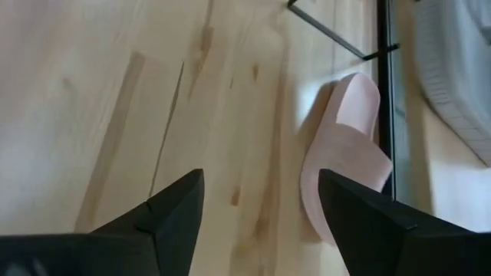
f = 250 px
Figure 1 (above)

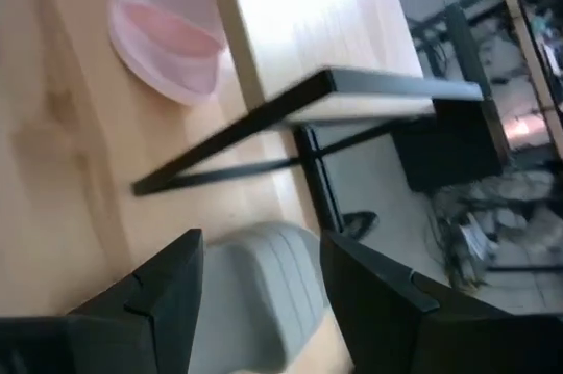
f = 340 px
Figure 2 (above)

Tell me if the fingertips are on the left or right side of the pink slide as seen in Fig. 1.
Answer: Left.
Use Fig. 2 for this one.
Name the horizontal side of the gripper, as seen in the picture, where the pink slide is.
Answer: Left.
